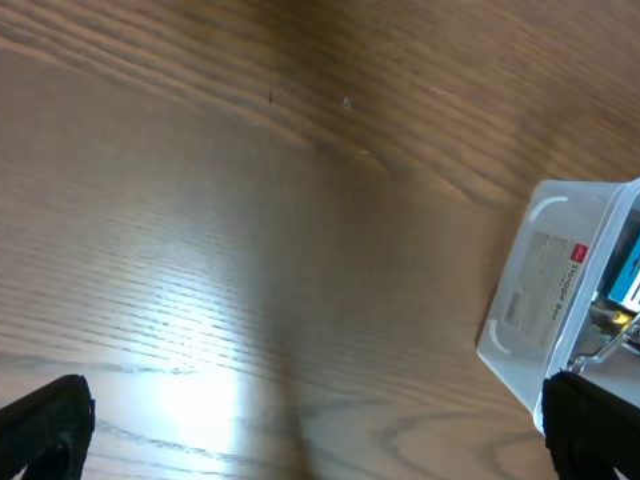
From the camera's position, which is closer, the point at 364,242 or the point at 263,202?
the point at 263,202

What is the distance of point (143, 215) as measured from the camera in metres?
0.296

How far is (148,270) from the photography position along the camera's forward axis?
0.305 meters

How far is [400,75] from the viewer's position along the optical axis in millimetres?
311

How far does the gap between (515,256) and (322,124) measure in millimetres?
194

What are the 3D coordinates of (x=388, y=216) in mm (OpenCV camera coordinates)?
(53, -18, 333)

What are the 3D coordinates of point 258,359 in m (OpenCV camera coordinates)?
(-0.048, 0.093, 0.337)

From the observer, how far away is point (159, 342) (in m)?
0.318

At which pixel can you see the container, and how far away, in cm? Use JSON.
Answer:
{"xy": [547, 288], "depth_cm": 30.5}

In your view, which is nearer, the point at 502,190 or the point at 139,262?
the point at 139,262

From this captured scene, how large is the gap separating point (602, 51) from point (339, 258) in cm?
27.2

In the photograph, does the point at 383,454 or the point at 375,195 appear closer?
the point at 375,195

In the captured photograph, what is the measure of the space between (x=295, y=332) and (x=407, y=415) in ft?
0.439

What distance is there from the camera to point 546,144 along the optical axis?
34.8cm

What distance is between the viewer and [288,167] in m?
0.309

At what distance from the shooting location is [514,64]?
327 mm

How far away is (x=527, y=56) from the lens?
32.8 cm

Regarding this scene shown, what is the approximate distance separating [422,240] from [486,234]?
0.058 meters
